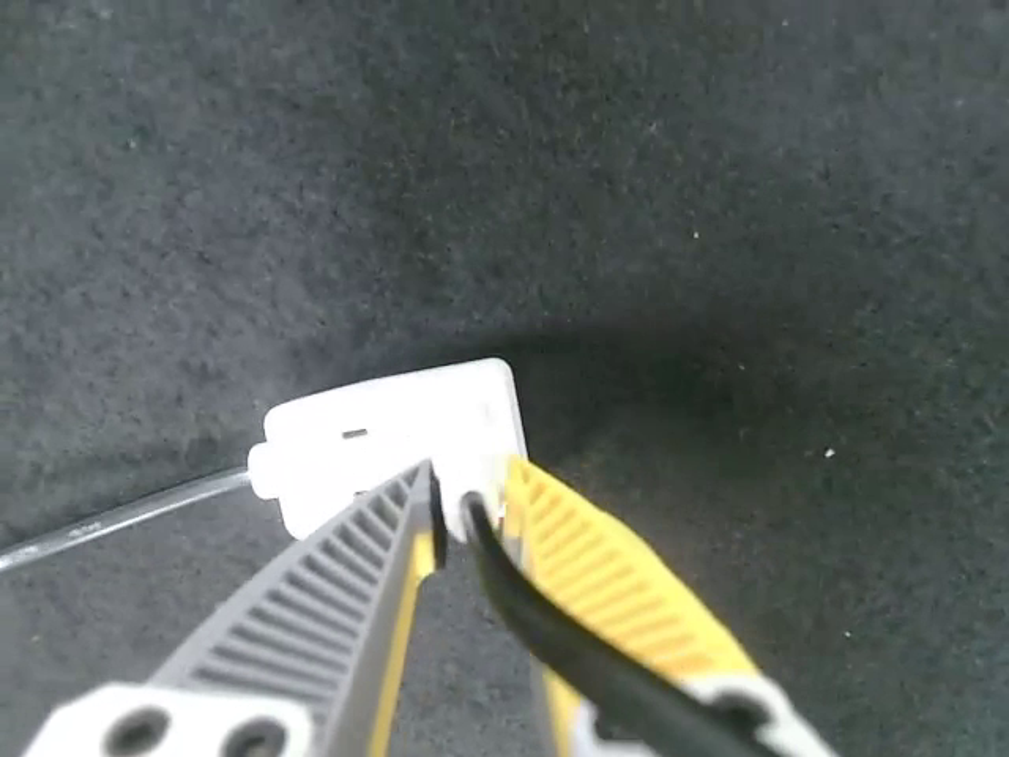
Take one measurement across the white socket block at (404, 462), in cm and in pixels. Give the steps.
Actual size ≈ 5.4 cm
Edges: (255, 491), (524, 440)
Size in pixels = √((524 − 255)² + (491 − 440)²) = 274 px
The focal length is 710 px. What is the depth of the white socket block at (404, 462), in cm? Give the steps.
Distance from the camera = focal length × actual size / size in pixels = 710 × 5.4 / 274 = 14.0 cm
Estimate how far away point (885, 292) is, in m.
0.143
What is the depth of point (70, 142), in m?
0.154
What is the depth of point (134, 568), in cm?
17.4
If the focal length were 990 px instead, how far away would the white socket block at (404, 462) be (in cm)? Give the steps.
Distance from the camera = focal length × actual size / size in pixels = 990 × 5.4 / 274 = 19.5 cm
